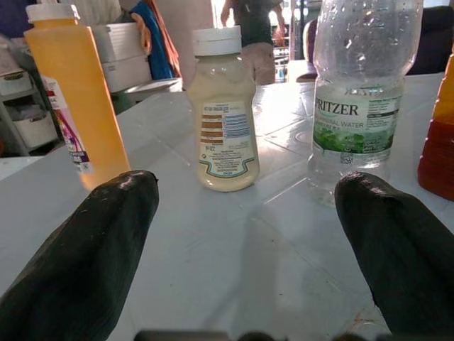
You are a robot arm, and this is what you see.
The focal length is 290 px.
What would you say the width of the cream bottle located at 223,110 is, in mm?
I'd estimate 50 mm.
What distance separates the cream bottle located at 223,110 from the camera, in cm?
Roughly 23.8 cm from the viewpoint.
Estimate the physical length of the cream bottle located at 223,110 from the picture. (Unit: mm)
Around 137 mm, longest side.
